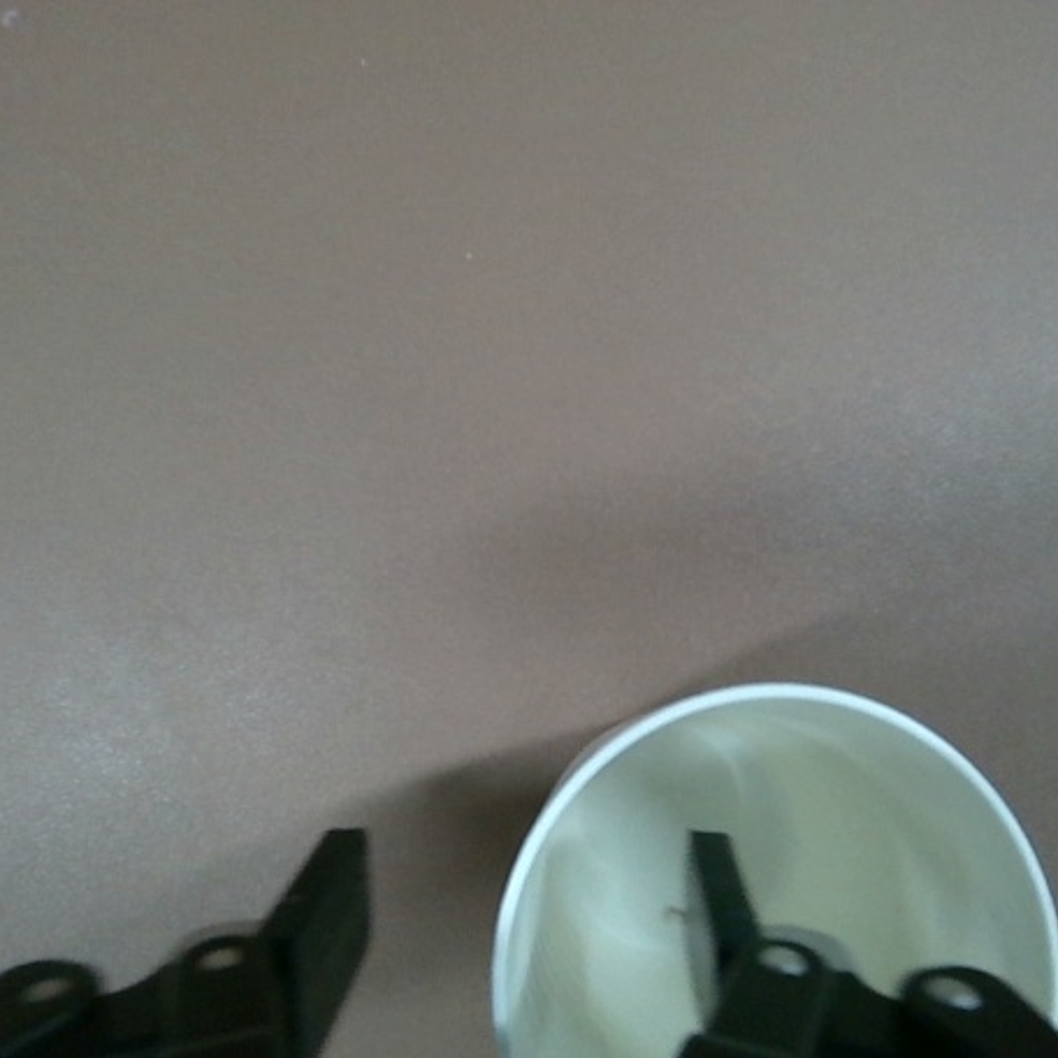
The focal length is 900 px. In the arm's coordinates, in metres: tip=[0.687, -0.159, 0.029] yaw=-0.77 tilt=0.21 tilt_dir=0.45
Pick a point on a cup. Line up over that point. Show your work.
Cup: at (875, 841)
Where the gripper would land: (523, 906)
Gap right in the image ≈ 0.067 m
Gap up in the image ≈ 0.010 m
Image right, in the arm's axes = (cos(yaw), sin(yaw)) = (cos(-0.77), sin(-0.77)) = (0.718, -0.696)
Image up, in the arm's axes = (-sin(yaw), cos(yaw)) = (0.696, 0.718)
Move = gap right × image right + gap up × image up = 0.067 × (0.718, -0.696) + 0.010 × (0.696, 0.718) = (0.055, -0.039) m
New position = tip + move = (0.687, -0.159) + (0.055, -0.039) = (0.742, -0.198) m
Distance to move = √(0.055² + (-0.039)²) = 0.067 m
Lined up already (within 0.02 m)? 0.067 ≥ 0.02, so no
